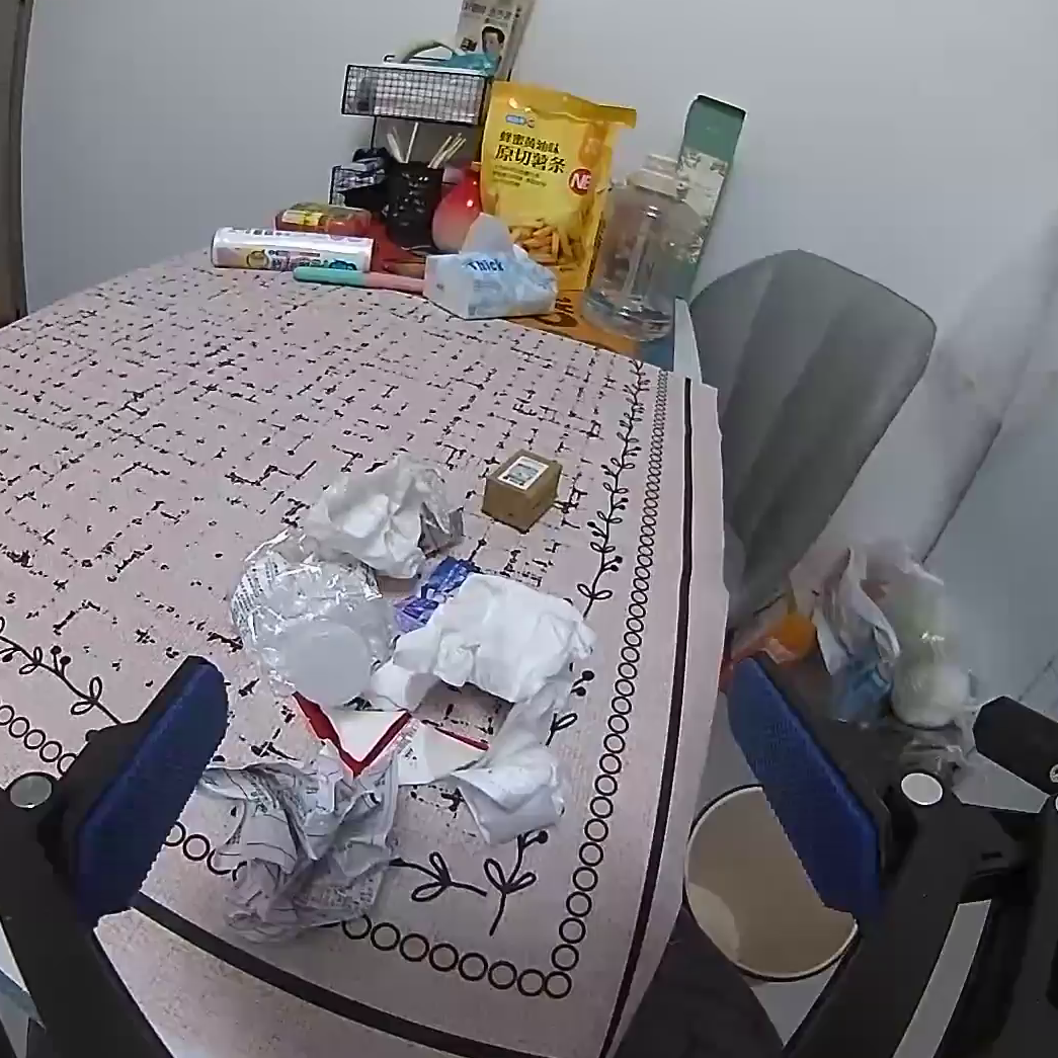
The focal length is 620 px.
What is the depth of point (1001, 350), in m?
0.852
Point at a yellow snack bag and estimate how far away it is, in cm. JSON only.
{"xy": [550, 145], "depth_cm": 74.8}
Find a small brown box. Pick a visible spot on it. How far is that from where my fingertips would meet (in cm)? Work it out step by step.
Where the fingertips would meet: pixel (471, 648), depth ≈ 13.1 cm
Small brown box: pixel (521, 488), depth ≈ 36.8 cm
Forward = object depth − fingertip depth = 36.8 − 13.1 = 23.7 cm
Right of the fingertips ≈ 2.9 cm
Down from the fingertips ≈ -3.3 cm
Straight-line distance = √(forward² + right² + down²) = √(23.7² + 2.9² + (-3.3)²) = 24.1 cm
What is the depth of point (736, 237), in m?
0.977
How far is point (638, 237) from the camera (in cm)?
67.2
